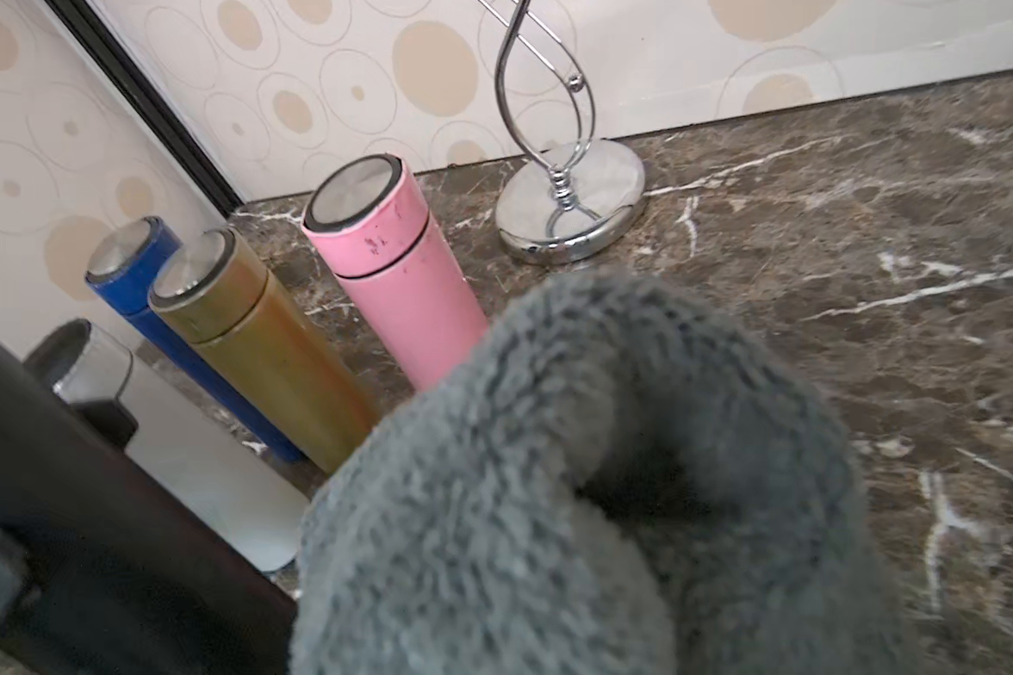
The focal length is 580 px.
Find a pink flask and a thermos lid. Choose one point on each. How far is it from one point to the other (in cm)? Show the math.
Pink flask: pixel (369, 221), depth ≈ 27.9 cm
Thermos lid: pixel (214, 275), depth ≈ 31.4 cm
Gap in the image plane ≈ 9.0 cm
Depth gap = 31.4 - 27.9 = 3.5 cm
Straight-line distance = √(gap in the image plane² + depth gap²) = √(9.0² + 3.5²) = 9.7 cm
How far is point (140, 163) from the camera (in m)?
0.841
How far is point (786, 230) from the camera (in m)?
0.441
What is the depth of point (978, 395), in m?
0.322
